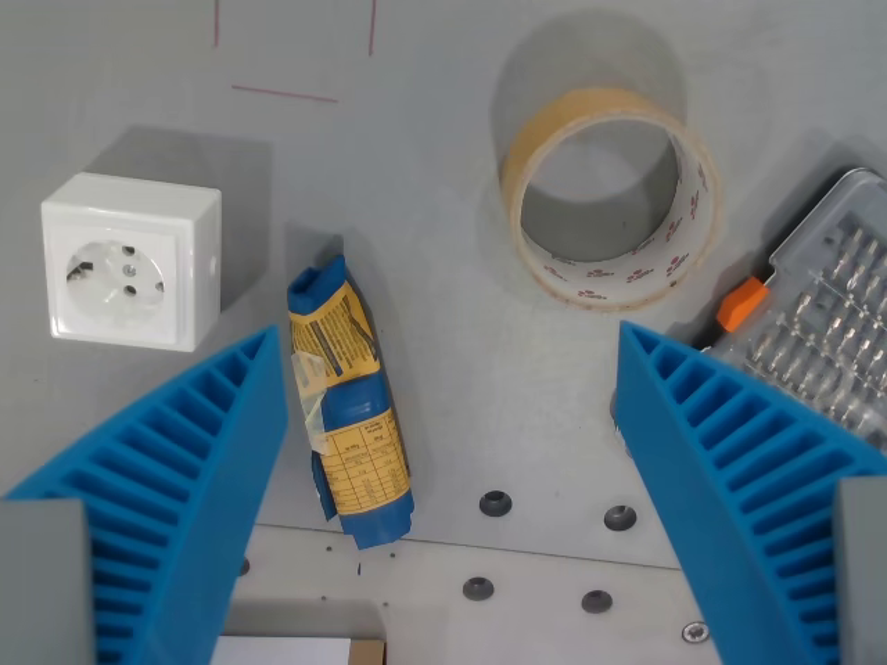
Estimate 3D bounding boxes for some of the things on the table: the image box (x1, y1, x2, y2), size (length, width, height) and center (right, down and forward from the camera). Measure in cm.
- white power socket: [42, 173, 220, 352], [6.4, 6.2, 4.6], [-13.3, -3.3, 37.2] cm
- masking tape roll: [502, 89, 721, 310], [8.5, 8.3, 4.8], [6.9, -5.9, 36.1] cm
- blue and yellow package: [287, 256, 414, 549], [14.9, 4.6, 3.6], [-4.8, 3.8, 41.2] cm

